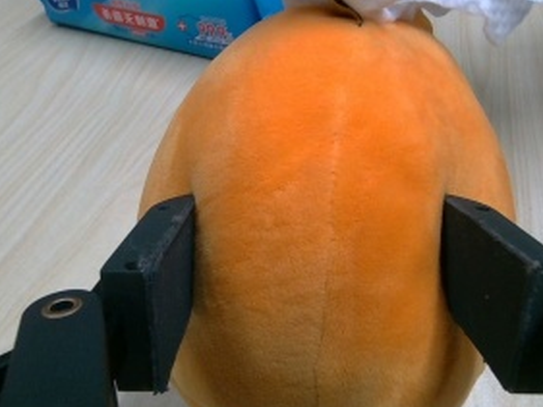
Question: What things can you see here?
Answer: There is an orange plush object, a blue package with printed writing, some crumpled white material and a pair of black gripper jaws.

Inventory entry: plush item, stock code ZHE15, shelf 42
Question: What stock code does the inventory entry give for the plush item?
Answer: The stock code is ZHE15.

Question: What depth would a depth sensor at the camera report for the orange plush toy @ 325,217? Measure in cm. Roughly is fine.
Answer: 8 cm

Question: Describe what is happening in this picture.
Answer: A gripper with two dark jaws is positioned around a large, soft orange object with a seam down its middle. Behind it, a blue package and some crumpled white material rest on a pale wood-grain surface.

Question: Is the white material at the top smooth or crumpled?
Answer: The white material is crumpled.

